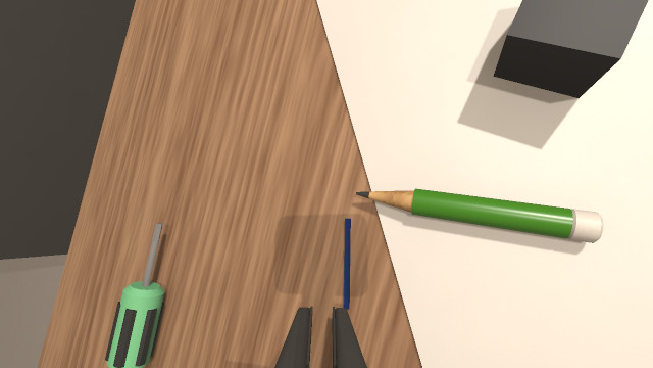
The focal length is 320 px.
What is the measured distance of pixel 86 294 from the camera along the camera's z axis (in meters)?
0.216

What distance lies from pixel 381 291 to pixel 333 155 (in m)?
0.070

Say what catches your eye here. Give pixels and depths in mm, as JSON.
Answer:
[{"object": "block", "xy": [567, 42], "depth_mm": 104}, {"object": "screwdriver", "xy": [137, 318], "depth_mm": 174}, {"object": "marker", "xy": [496, 213], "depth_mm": 125}]

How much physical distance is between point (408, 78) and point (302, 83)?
57 millimetres

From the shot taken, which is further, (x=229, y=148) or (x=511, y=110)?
(x=229, y=148)

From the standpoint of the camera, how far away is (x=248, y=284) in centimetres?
17.4

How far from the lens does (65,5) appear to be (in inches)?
16.37

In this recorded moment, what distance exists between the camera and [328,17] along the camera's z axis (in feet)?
0.572

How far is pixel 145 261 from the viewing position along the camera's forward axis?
20.1 cm

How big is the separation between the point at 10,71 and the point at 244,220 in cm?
41.4

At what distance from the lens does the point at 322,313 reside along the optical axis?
158 mm

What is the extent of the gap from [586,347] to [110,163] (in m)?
0.277

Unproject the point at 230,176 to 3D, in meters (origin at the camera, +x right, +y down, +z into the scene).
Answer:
(-0.056, -0.004, 0.186)

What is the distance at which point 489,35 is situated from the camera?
0.145 meters

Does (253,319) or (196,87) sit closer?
(253,319)

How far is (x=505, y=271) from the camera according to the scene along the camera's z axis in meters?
0.132

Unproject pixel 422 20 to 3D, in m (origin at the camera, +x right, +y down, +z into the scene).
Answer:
(0.047, -0.079, 0.156)

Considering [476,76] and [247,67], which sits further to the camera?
[247,67]
